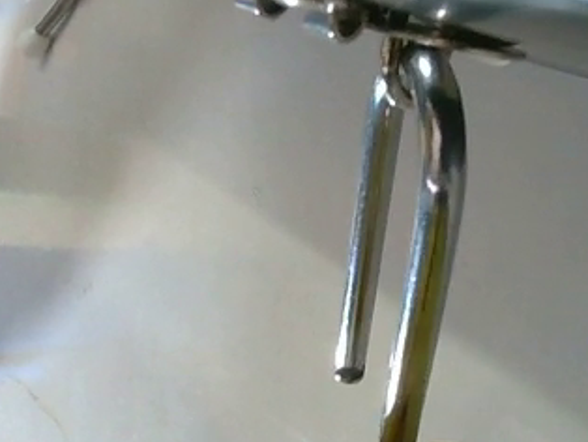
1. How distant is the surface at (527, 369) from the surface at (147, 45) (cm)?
16.5 cm
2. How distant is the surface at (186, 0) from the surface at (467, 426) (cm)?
14.9 cm
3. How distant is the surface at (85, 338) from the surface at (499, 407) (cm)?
17.2 cm
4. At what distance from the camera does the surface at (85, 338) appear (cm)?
26.1 cm
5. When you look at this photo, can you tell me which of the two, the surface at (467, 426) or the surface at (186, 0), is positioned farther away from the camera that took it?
The surface at (186, 0)
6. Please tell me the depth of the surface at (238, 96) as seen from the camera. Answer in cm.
19.6 cm
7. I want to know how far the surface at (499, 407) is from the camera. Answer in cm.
12.7 cm
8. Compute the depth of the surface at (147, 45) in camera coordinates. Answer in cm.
23.8 cm
